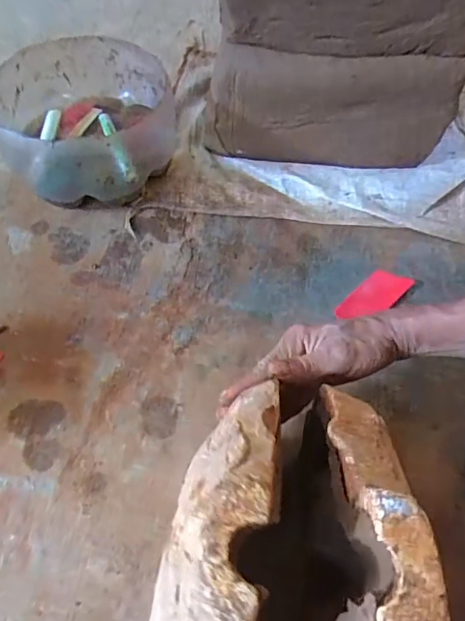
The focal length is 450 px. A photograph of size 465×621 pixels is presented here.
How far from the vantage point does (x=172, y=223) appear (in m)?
0.631

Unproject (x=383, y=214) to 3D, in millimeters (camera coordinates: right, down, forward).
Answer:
(209, -133, 635)

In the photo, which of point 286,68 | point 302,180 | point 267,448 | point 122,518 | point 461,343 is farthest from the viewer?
point 302,180

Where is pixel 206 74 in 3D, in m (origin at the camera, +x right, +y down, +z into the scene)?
(-0.046, -0.406, 0.781)

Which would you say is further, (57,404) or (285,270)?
(285,270)

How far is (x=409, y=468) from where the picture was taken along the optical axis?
47.6cm

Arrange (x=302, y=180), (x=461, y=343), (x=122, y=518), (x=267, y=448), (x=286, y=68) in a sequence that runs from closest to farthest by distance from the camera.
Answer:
(x=267, y=448) → (x=461, y=343) → (x=122, y=518) → (x=286, y=68) → (x=302, y=180)

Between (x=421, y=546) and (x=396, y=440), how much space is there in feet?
1.030

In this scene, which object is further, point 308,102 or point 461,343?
point 308,102

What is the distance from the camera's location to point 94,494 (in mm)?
450

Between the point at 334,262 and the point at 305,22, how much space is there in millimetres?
281

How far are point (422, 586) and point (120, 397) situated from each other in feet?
1.231

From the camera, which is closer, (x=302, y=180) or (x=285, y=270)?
(x=285, y=270)

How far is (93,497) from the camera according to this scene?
17.63 inches

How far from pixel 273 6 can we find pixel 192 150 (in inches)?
9.25

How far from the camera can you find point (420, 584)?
0.613ft

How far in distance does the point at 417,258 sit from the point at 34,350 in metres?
0.500

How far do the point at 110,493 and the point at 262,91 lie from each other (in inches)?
20.18

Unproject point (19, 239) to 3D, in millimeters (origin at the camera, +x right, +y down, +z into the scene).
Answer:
(-292, -97, 613)

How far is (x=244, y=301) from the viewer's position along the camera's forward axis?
1.879 ft

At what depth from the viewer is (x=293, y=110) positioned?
2.000ft

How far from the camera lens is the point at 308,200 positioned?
64.9 centimetres

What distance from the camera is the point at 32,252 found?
603 mm
